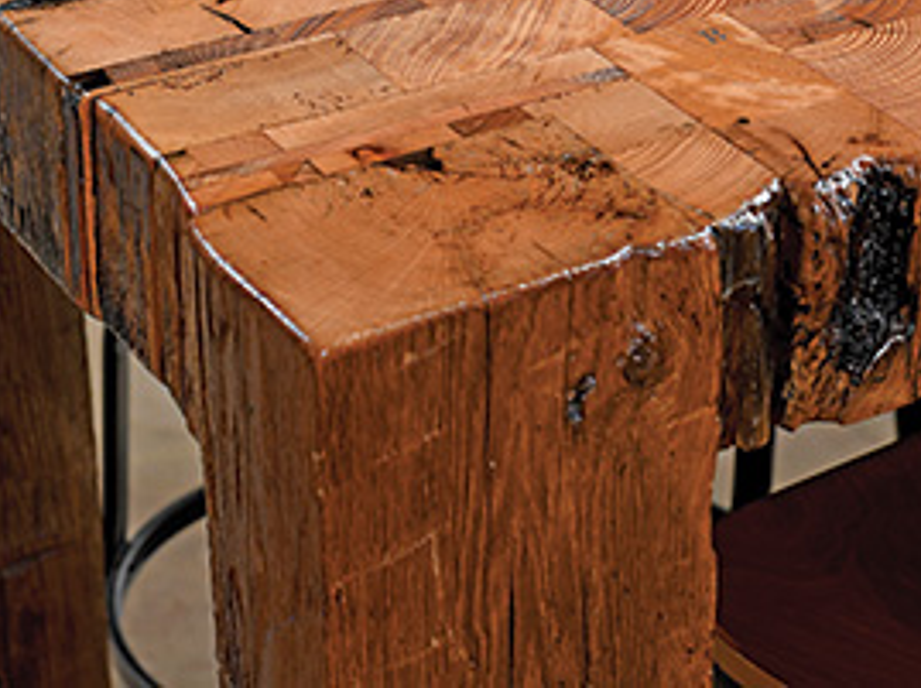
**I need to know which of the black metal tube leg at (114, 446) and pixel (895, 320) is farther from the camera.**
black metal tube leg at (114, 446)

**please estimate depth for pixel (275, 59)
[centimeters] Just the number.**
212.0

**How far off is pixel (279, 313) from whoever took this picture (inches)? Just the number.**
75.0

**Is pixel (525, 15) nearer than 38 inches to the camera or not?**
no

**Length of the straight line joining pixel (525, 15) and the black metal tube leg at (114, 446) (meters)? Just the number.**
0.940

